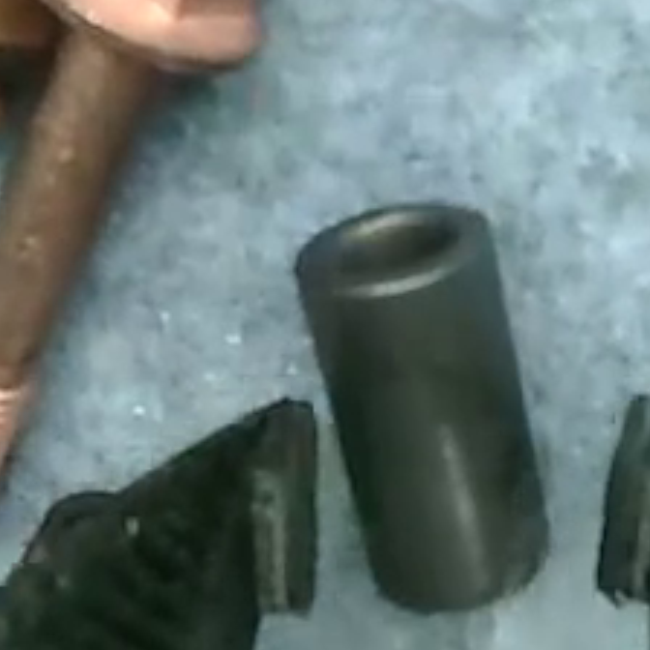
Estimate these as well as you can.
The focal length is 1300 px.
**Question:** Estimate the actual length of the sleeve at (x=419, y=404). Report lengths in m. Format: JSON
**Answer:** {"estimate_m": 0.036}

**Question:** Not the length, the width: how wide is the sleeve at (x=419, y=404)? Report lengths in m. Format: JSON
**Answer:** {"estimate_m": 0.016}

**Question:** Work out how far the sleeve at (x=419, y=404) is from the camera's viewpoint. Report lengths in m. Format: JSON
**Answer:** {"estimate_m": 0.108}

